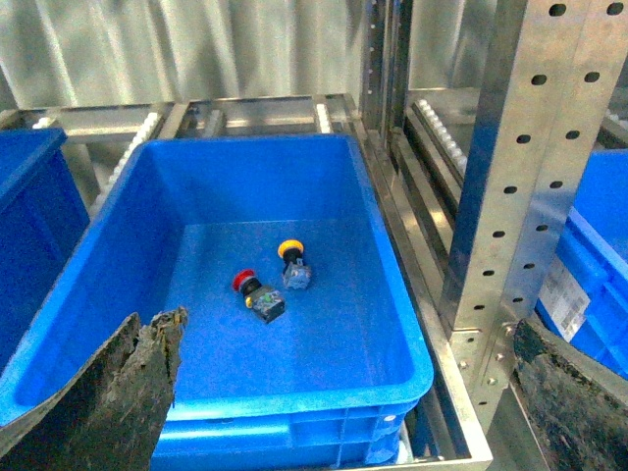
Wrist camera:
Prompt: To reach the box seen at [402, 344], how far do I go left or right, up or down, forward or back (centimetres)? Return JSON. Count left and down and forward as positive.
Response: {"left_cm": -6.8, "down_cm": 17.7, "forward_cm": 17.1}

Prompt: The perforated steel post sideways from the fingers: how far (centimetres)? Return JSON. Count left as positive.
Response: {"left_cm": -16.7}

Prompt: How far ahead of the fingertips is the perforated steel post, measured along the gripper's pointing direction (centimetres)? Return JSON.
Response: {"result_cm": 23.7}

